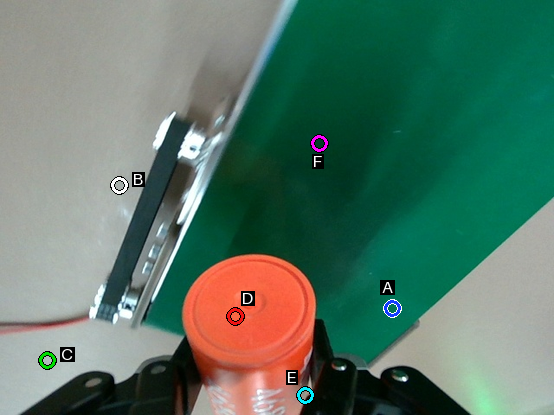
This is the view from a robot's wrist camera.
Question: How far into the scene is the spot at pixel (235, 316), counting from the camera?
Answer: Its depth is about 112 mm.

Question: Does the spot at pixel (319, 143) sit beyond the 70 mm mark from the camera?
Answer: yes

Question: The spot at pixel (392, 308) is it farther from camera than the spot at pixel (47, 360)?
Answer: no

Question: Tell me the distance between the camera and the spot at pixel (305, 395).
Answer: 131 mm or so.

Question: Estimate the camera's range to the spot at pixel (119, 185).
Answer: About 218 mm.

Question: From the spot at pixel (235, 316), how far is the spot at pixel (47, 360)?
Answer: Straight line: 312 mm.

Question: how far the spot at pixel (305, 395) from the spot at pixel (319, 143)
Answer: 101 mm or so.

